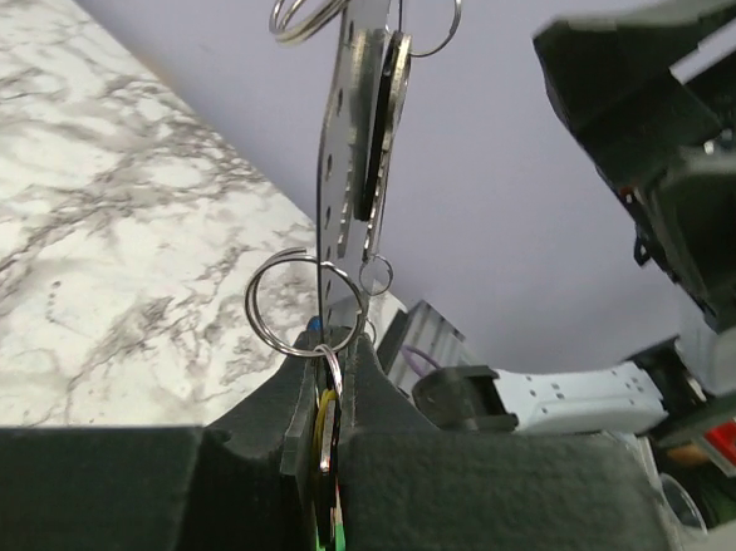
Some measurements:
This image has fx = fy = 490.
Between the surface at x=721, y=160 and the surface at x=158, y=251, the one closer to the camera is the surface at x=721, y=160.
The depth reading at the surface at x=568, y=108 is 222 mm.
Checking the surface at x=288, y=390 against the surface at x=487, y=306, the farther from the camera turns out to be the surface at x=487, y=306.
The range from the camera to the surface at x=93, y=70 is 626 mm.
